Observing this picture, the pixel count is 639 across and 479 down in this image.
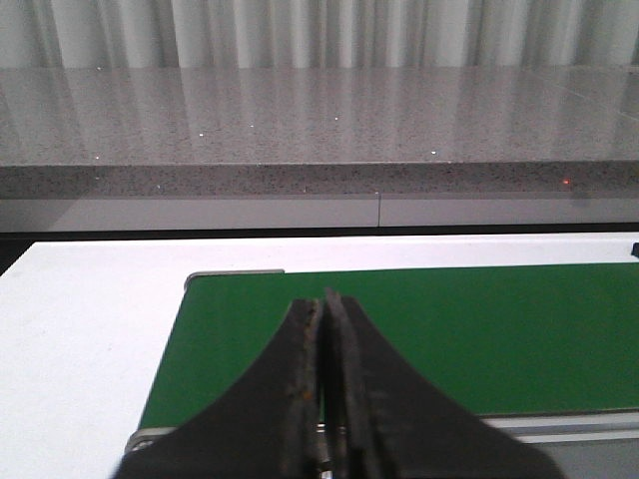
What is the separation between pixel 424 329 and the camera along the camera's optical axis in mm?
333

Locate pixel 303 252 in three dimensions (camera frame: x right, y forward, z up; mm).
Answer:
(-20, 562, -41)

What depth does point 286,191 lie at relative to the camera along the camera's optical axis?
0.568 metres

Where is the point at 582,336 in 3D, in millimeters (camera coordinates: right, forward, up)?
(173, 325, -79)

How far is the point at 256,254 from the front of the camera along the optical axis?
0.558m

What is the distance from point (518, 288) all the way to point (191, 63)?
93.8cm

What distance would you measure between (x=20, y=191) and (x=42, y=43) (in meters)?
0.652

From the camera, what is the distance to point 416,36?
1.110m

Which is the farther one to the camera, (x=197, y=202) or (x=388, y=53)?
(x=388, y=53)

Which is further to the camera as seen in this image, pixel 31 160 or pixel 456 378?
pixel 31 160

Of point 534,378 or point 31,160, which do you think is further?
point 31,160

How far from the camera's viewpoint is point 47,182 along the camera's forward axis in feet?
1.848

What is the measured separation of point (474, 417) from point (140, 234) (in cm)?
58.6

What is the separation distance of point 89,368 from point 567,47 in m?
1.133

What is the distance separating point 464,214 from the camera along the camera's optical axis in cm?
59.8

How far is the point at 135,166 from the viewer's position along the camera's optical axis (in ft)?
1.810

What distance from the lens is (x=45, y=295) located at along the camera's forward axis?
1.609ft

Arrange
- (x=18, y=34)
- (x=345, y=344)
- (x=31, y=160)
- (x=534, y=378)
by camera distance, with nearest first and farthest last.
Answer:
(x=345, y=344)
(x=534, y=378)
(x=31, y=160)
(x=18, y=34)

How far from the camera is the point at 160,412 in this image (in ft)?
0.889

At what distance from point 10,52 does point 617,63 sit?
1336 millimetres

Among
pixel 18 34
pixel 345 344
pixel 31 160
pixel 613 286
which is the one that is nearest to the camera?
pixel 345 344

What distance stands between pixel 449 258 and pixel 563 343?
0.233m

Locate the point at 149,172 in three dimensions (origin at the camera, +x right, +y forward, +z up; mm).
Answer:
(-194, 556, 51)
